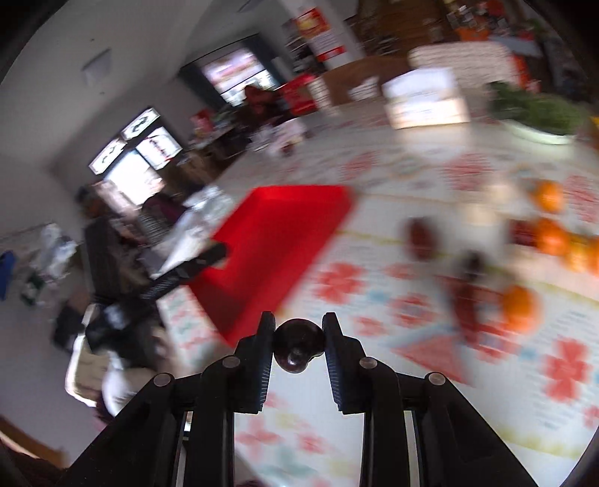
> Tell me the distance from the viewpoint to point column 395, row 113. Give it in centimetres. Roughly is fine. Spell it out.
Thirty-four centimetres
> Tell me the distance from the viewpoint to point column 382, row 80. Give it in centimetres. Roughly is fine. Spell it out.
Sixty-six centimetres
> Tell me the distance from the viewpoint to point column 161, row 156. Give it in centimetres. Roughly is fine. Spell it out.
Four hundred fifteen centimetres
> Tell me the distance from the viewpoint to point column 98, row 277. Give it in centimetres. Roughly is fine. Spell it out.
Fourteen centimetres
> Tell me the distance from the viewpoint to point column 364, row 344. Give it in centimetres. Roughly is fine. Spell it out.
Eighteen centimetres
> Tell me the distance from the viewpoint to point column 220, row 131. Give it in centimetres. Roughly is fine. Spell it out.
Three hundred forty-nine centimetres
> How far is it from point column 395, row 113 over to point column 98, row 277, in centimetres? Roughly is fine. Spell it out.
Fifty centimetres
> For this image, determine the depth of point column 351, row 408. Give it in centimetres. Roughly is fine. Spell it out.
Six centimetres
